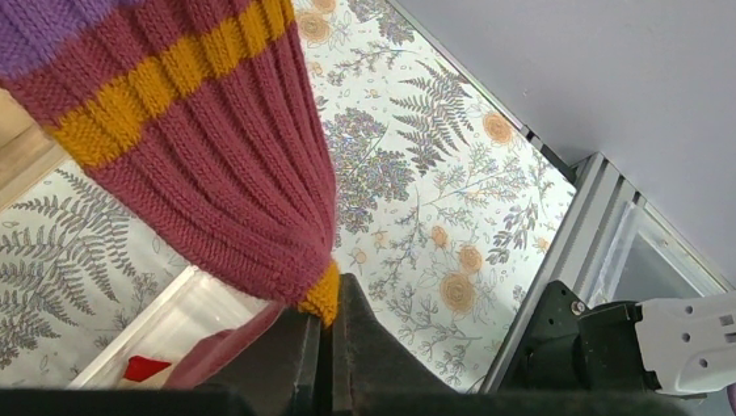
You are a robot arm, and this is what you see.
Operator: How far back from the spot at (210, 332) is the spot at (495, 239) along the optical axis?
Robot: ~17.8 cm
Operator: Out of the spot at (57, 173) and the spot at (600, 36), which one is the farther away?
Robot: the spot at (600, 36)
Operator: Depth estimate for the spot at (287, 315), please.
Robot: ~10.7 cm
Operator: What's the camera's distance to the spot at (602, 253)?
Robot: ~65.7 cm
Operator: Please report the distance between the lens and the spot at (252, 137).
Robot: ~11.4 cm
